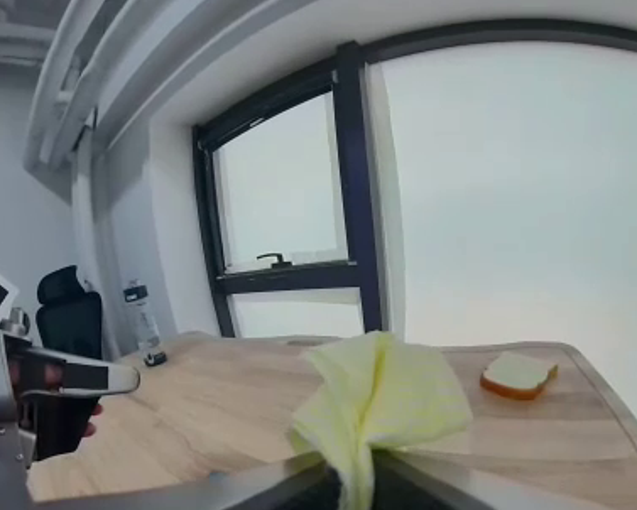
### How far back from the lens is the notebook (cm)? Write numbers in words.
Can't see any notebook

